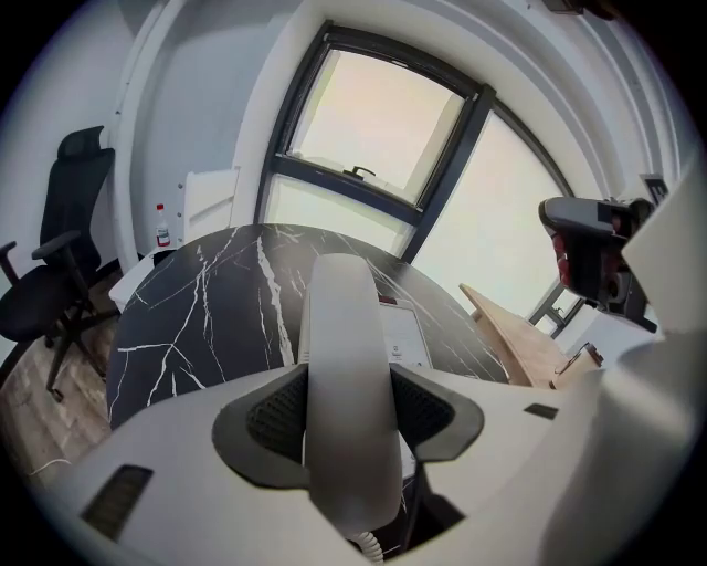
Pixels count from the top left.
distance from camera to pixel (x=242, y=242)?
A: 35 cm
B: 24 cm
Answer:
A
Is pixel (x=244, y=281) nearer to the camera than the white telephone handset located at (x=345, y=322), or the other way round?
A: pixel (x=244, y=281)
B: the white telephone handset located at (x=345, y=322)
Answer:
B
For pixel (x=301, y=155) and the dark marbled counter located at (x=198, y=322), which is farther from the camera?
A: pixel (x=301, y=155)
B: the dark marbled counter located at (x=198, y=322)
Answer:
A
